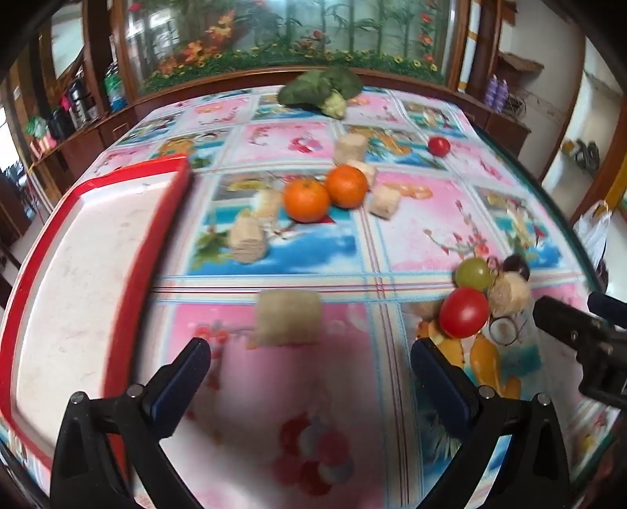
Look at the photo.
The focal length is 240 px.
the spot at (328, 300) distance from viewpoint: 14.3 centimeters
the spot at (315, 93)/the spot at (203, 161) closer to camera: the spot at (203, 161)
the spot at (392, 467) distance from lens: 8.6 centimeters
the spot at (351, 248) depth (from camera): 16.7 centimeters
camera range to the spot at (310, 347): 12.7 centimeters
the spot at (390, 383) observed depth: 11.4 centimeters
